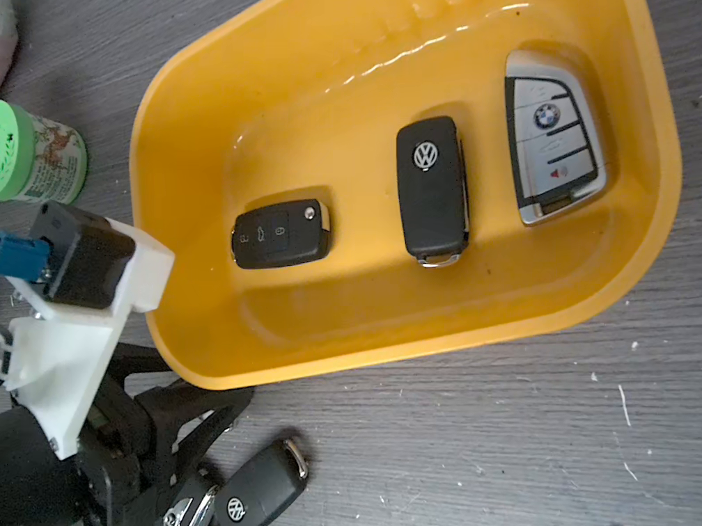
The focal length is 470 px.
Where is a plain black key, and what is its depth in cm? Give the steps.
Position in the image: (430, 193)
Edges: (397, 194), (467, 188)
Apparent span = sqrt((467 - 397)^2 + (194 - 188)^2) = 70 px
Physical span: about 3.4 cm
Distance = focal length * physical span / apparent span = 470 * 3.4 / 70 = 22.8 cm
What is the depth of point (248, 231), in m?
0.28
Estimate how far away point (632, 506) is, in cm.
20.3
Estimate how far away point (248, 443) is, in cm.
30.1
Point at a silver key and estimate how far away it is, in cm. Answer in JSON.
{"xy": [556, 150], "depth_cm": 20.6}
